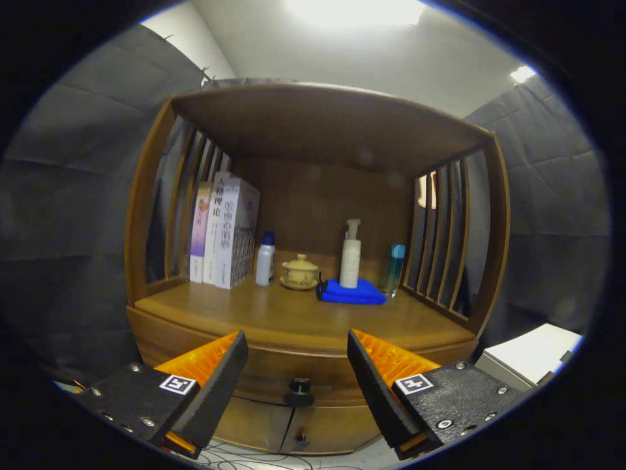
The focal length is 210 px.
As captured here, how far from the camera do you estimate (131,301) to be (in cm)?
20.8

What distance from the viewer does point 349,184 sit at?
0.568 meters

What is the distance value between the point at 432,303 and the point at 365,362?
0.374 m

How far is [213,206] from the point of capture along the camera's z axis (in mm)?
384

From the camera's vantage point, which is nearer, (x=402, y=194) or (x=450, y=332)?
(x=450, y=332)

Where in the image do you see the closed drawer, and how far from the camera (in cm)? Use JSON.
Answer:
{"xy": [297, 370], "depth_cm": 20.6}

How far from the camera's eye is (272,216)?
564 mm

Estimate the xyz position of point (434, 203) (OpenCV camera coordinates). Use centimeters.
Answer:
(29.4, -8.8, 45.2)

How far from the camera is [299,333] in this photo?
0.252 metres

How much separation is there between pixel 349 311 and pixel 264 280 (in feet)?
0.630

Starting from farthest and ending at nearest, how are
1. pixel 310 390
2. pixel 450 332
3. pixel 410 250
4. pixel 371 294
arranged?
pixel 410 250 → pixel 371 294 → pixel 450 332 → pixel 310 390

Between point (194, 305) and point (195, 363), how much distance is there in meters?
0.228

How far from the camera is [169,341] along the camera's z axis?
203 millimetres

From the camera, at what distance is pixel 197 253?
38.2cm

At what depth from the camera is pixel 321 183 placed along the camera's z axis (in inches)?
22.30

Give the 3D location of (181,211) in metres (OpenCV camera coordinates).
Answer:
(-0.244, -0.053, 0.344)

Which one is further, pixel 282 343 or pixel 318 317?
pixel 318 317

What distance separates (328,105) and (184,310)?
40.7 centimetres
